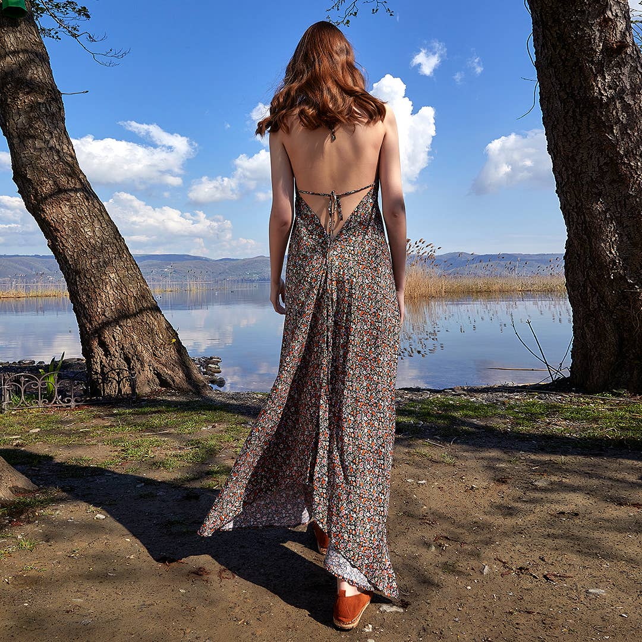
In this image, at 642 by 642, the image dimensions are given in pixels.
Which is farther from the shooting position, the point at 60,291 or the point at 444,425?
the point at 60,291

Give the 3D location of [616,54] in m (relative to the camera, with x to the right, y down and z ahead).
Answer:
(2.48, -2.24, 4.78)

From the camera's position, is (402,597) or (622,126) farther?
(622,126)

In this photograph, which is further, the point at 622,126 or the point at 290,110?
the point at 622,126

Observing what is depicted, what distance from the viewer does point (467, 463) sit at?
3.66 m

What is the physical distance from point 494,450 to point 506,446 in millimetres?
145

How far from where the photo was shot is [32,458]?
3.86 metres

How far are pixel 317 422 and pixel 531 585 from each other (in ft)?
3.46

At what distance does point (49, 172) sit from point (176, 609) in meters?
4.85

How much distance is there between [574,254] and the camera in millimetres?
5352

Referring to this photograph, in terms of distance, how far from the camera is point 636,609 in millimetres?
2043

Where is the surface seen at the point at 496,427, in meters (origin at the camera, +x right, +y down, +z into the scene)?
(1.39, 0.85, 4.51)

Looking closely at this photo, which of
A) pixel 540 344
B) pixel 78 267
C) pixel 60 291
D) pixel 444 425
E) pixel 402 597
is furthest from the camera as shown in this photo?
pixel 60 291

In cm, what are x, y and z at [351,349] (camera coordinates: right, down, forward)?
(11, 11, 218)

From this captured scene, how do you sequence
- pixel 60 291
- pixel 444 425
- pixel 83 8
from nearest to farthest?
pixel 444 425
pixel 83 8
pixel 60 291

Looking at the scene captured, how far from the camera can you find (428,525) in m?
2.79

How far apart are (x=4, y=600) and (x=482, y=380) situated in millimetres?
6693

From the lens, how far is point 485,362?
9.12 m

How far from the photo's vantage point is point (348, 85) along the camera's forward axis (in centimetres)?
221

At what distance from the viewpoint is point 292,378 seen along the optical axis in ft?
7.47

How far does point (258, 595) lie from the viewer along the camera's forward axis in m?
2.18

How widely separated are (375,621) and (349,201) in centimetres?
157

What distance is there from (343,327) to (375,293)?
0.19 meters
